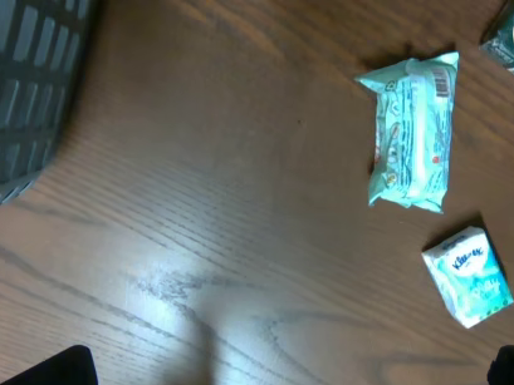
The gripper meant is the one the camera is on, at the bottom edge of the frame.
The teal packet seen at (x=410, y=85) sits 26 cm from the gripper's fingertips.
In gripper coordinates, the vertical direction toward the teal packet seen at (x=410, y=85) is up.
